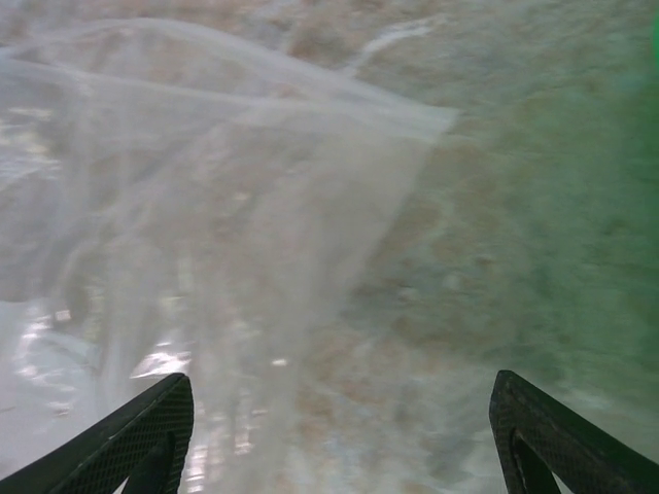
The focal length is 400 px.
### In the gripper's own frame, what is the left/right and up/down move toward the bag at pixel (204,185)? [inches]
left by 2.3 inches, up by 0.8 inches

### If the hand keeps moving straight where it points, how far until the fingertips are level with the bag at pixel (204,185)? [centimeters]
9.7 centimeters

